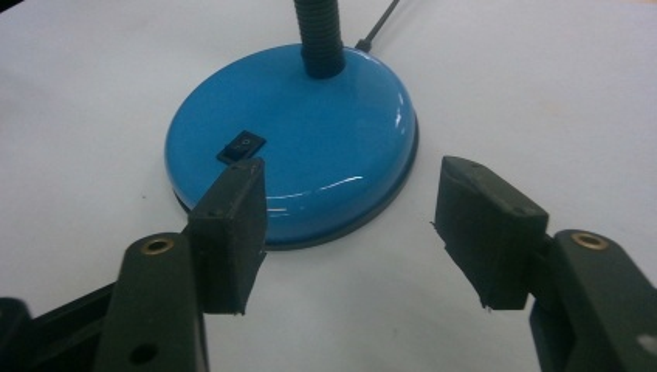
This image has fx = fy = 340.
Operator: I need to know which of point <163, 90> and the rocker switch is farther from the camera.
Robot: point <163, 90>
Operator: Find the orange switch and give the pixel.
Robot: not in the image
